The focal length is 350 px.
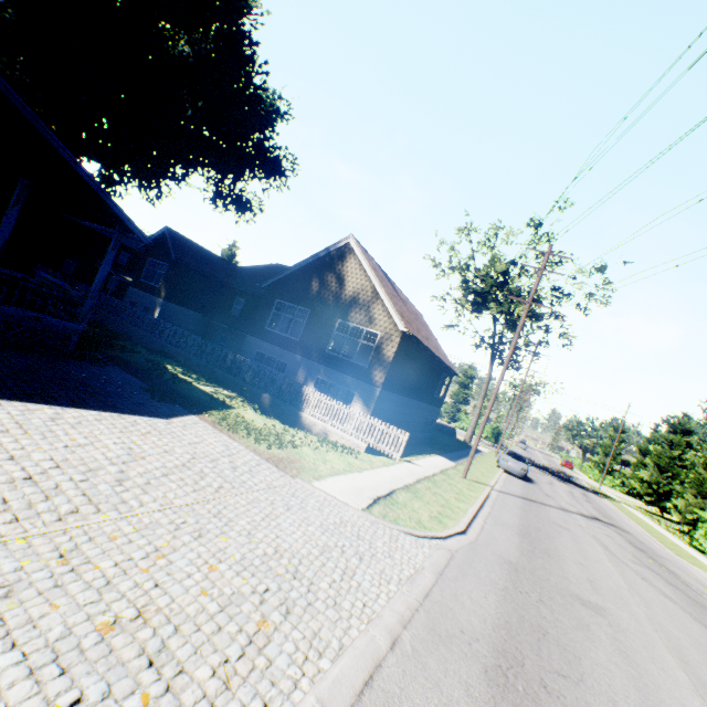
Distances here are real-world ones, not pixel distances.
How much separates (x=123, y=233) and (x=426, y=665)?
13499 mm

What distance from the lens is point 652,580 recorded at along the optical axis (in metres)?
12.1

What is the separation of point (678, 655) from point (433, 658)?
6.74 metres

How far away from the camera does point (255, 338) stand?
23.2 meters

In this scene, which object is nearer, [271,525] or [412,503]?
[271,525]

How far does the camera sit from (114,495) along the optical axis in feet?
17.1

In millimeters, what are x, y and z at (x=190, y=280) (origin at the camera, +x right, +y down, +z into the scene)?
(-13626, -6143, 29562)

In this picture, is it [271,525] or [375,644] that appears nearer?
[375,644]

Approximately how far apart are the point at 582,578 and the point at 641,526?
69.9 ft

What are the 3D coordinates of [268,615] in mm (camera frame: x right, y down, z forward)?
(-959, 2977, 4012)

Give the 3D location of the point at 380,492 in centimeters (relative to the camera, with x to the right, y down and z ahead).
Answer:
(75, 385, 980)

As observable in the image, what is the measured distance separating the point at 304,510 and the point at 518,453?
24355mm

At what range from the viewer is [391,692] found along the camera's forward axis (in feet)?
12.1

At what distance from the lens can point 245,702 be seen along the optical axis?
9.87 feet

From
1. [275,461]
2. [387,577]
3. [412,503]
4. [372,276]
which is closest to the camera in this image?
[387,577]

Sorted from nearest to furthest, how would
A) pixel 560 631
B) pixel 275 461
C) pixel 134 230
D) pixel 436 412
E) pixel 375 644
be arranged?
pixel 375 644 → pixel 560 631 → pixel 275 461 → pixel 134 230 → pixel 436 412

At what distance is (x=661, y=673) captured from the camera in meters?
6.25

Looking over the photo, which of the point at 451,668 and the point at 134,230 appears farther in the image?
the point at 134,230

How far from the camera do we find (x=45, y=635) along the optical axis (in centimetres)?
291

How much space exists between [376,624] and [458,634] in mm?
1392

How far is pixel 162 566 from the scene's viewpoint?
13.6 feet

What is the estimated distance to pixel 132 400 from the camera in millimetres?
9609

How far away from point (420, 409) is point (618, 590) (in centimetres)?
1700
